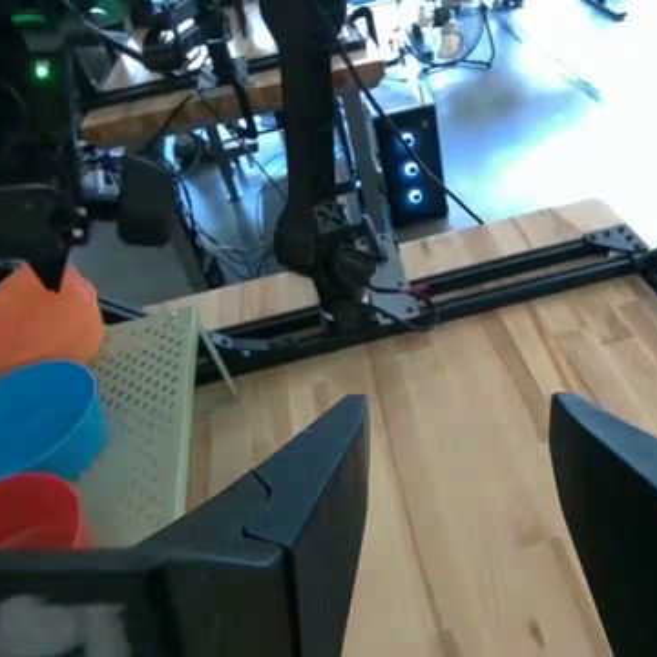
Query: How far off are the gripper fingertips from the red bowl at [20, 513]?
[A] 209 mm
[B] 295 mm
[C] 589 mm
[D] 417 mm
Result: D
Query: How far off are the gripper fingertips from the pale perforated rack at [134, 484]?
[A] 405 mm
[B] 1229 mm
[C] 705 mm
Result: A
